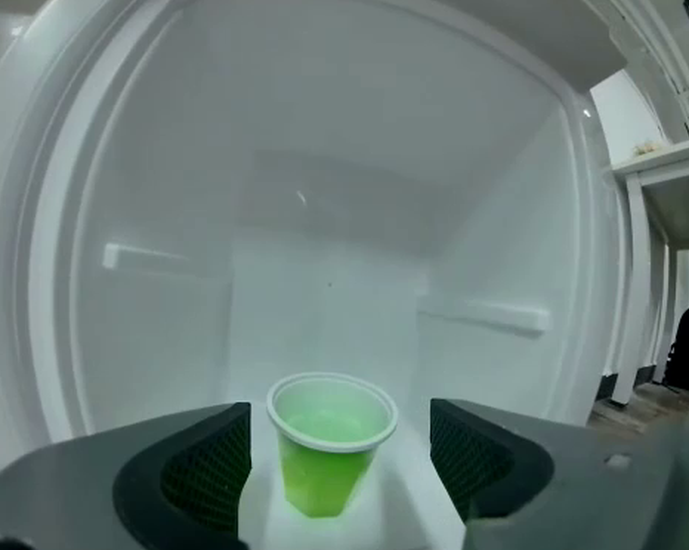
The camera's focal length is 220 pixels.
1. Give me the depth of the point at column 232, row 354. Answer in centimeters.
20.5 centimeters
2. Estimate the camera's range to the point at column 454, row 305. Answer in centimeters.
18.4 centimeters
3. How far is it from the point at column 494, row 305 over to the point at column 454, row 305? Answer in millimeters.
48 millimeters
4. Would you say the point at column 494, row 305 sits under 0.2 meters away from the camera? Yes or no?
Yes
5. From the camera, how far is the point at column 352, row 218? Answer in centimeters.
22.5 centimeters
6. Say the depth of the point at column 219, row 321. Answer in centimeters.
20.2 centimeters
